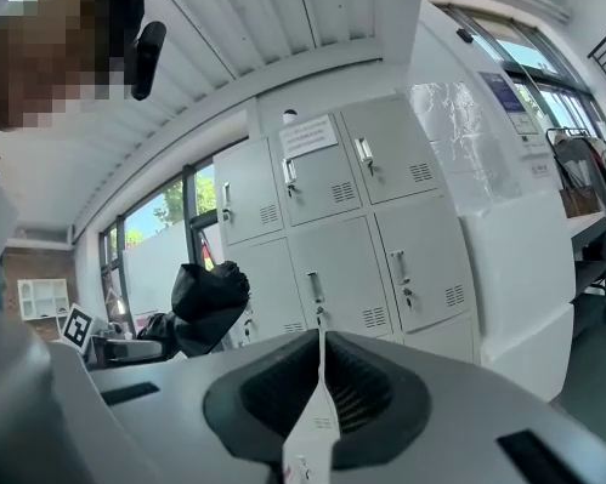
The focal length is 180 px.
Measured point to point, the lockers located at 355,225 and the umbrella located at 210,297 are 52.2cm apart.
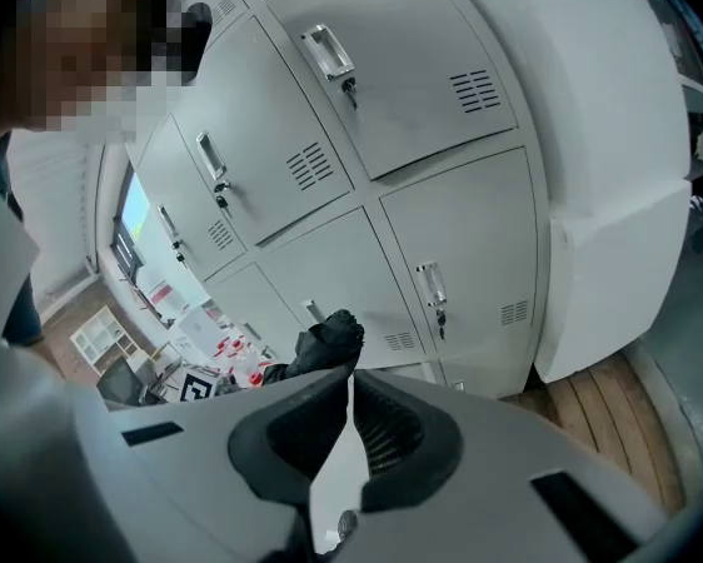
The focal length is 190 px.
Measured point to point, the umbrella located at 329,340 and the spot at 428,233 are 26.1cm apart.
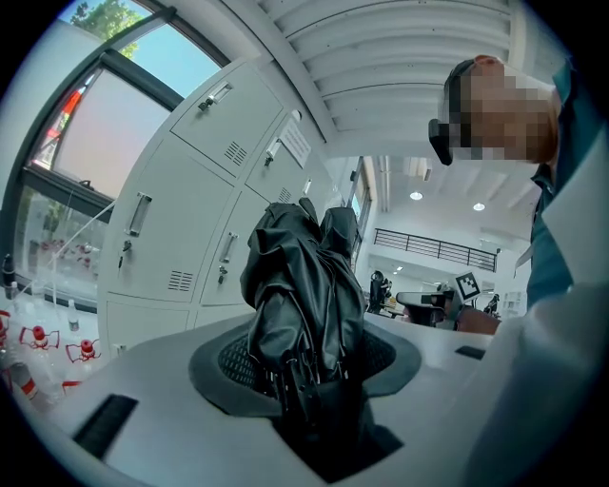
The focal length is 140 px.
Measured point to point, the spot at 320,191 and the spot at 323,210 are 15.1cm apart.
